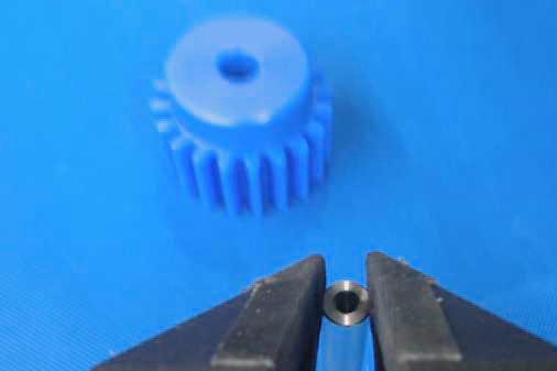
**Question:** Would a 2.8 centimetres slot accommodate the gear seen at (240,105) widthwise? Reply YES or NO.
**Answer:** NO

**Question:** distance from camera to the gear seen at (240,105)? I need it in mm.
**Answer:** 232 millimetres

